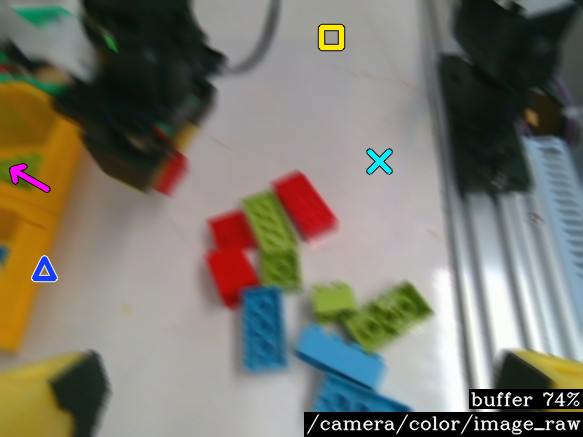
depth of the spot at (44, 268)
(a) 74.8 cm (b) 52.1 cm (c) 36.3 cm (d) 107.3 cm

c

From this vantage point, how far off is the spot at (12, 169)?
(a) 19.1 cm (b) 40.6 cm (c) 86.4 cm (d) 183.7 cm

b

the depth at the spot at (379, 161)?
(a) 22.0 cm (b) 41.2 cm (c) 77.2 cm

b

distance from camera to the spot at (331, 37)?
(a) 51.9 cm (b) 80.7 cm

a

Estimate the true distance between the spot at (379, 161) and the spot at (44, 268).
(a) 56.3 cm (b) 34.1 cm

b

